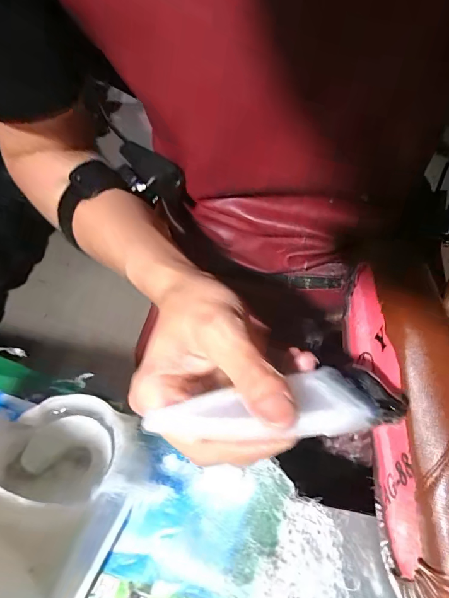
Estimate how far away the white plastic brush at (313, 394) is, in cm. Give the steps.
Edges: (142, 420), (407, 403)
True span parallel to the image plane ≈ 14.7 cm
Span in pixels = √((407 - 142)² + (420 - 403)²) = 266 px
Focal length ≈ 370 px
Depth = focal length · true span / span in pixels = 370 · 14.7 / 266 = 20.4 cm
